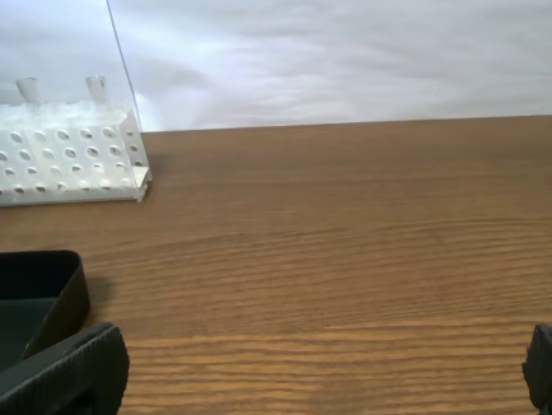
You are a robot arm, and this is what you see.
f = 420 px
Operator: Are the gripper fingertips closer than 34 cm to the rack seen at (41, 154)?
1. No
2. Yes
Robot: 1
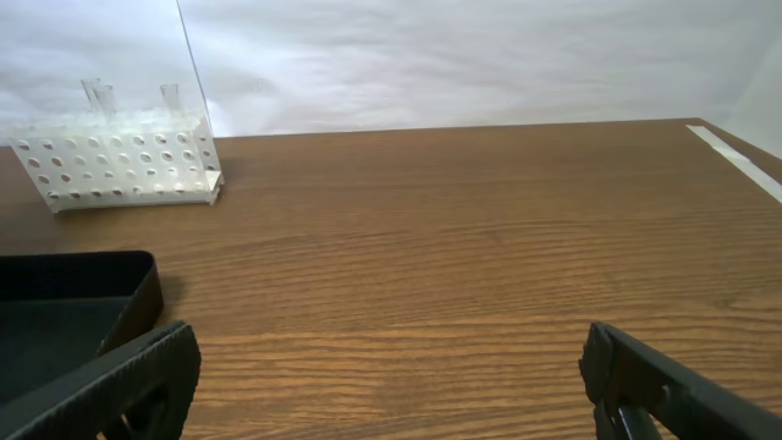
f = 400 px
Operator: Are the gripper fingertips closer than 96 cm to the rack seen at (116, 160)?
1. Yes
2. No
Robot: 1
